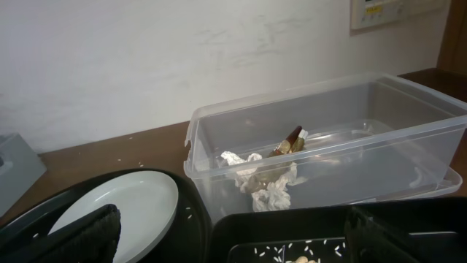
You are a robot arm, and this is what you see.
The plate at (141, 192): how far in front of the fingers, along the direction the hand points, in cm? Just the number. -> 24.2
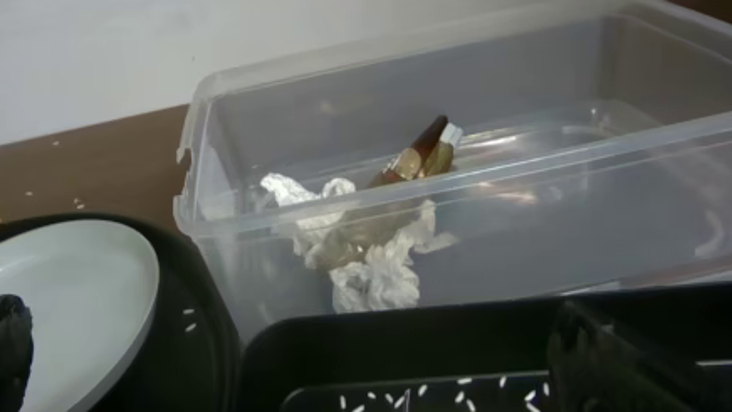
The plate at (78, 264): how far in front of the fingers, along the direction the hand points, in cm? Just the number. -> 24.3
